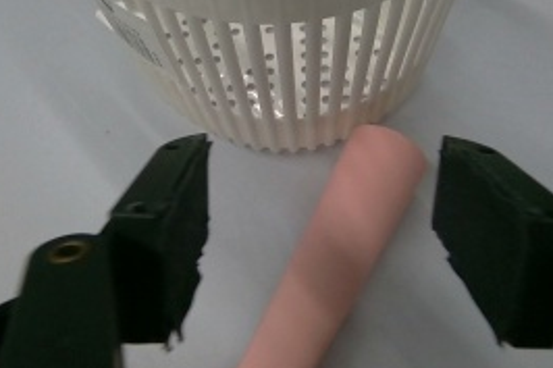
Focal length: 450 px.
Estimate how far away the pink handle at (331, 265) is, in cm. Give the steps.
Actual span ≈ 2.3 cm
Opposite edges: (297, 248), (362, 281)
Span in the image = √((362 − 297)² + (281 − 248)²) = 73 px
Distance = focal length × actual span / span in the image = 450 × 2.3 / 73 = 14.2 cm
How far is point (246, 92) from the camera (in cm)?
14.8
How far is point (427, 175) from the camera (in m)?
0.180
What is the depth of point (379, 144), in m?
0.156
